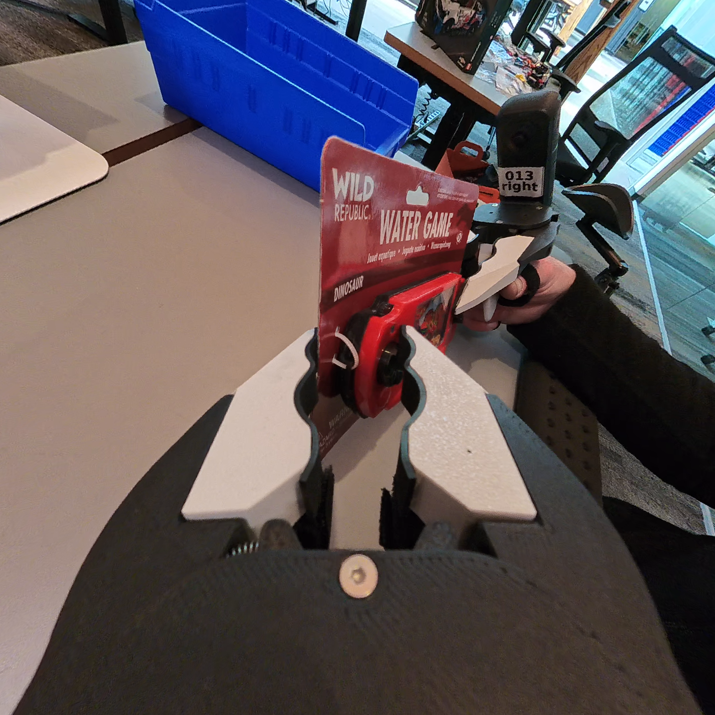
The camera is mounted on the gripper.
Tell me whether the spot at pixel (177, 301) is closer to the camera than the spot at pixel (11, 70). Write 1 for yes and 0 for no.
Answer: 1
From this vantage point, how far off is the spot at pixel (45, 265)? Roughly is fine.
Answer: 10 inches
Which of the spot at pixel (218, 511) and the spot at pixel (663, 612) is the camera farther from?
Answer: the spot at pixel (663, 612)
Looking at this photo, is the spot at pixel (705, 427) or the spot at pixel (295, 483) farther from where the picture was taken?
Answer: the spot at pixel (705, 427)
Distance of the spot at pixel (705, 427) relative to the spot at pixel (218, 511)? Roughly is fine.
Answer: 19 inches
